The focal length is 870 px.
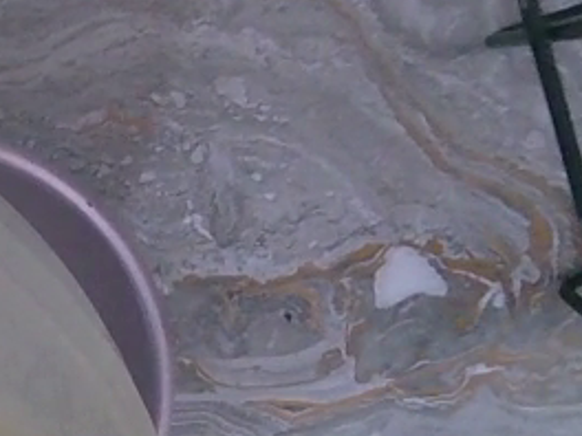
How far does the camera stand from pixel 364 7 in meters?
0.26

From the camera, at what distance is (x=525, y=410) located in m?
0.28

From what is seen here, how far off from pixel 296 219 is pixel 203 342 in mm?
46

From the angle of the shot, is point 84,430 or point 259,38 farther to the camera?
point 259,38

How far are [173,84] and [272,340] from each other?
0.266 ft

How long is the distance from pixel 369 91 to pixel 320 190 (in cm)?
3.1

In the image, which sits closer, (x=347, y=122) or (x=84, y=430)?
(x=84, y=430)

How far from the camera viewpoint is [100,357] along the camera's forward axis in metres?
0.09

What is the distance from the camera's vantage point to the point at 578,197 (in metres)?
0.27

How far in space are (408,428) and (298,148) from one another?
0.303 feet

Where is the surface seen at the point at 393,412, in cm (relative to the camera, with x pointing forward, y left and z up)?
(27.0, -3.1, -6.0)

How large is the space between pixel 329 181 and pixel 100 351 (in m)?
0.18

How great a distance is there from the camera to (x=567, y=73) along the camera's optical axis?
0.27 metres

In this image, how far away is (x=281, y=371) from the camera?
0.863 feet

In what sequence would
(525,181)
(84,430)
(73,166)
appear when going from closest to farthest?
1. (84,430)
2. (73,166)
3. (525,181)

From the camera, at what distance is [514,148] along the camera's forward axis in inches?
10.56

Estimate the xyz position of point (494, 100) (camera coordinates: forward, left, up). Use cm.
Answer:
(26.6, -5.7, 3.4)

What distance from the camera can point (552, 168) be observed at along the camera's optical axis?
0.888 feet

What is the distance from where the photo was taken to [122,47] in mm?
246

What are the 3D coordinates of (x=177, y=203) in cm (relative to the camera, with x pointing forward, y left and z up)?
(25.3, 3.3, 0.4)

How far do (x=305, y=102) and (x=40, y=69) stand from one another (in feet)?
0.25

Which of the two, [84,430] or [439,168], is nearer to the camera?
[84,430]

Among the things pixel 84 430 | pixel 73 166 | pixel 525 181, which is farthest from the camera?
pixel 525 181
